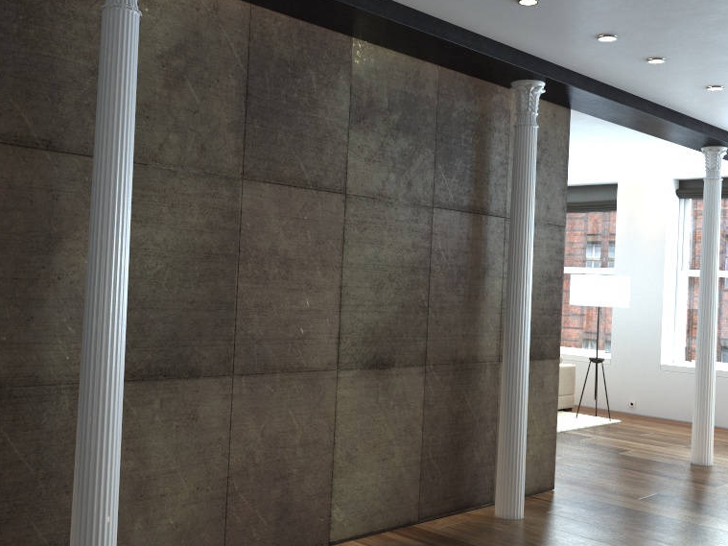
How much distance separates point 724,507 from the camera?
20.1ft

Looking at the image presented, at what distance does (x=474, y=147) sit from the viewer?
18.6 ft

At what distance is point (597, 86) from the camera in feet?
19.4

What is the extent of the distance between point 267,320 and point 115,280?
3.58 feet

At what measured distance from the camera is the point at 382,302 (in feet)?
16.7

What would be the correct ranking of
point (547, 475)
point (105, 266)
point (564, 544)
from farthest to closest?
point (547, 475), point (564, 544), point (105, 266)

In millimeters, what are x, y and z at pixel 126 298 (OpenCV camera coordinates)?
(-1004, 109, 3622)

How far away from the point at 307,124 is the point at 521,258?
1796mm

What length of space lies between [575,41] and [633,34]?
0.35 meters

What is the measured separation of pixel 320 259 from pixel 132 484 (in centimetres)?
155

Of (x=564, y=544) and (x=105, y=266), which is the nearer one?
(x=105, y=266)

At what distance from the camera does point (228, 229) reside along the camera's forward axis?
14.2 ft

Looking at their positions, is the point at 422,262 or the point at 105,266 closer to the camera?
the point at 105,266

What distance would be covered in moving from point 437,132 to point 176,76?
1.90 meters

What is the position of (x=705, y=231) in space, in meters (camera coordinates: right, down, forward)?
(3.12, -0.38, 7.69)

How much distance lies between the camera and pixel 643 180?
10.7 meters

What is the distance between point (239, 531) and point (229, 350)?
3.08 ft

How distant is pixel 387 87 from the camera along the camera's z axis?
16.7 feet

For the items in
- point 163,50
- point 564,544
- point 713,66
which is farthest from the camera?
point 713,66

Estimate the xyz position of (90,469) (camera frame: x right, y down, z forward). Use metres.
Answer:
(-1.12, 0.81, 3.53)

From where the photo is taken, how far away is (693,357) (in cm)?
1050

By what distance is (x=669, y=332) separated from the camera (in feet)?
34.8

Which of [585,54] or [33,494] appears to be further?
[585,54]
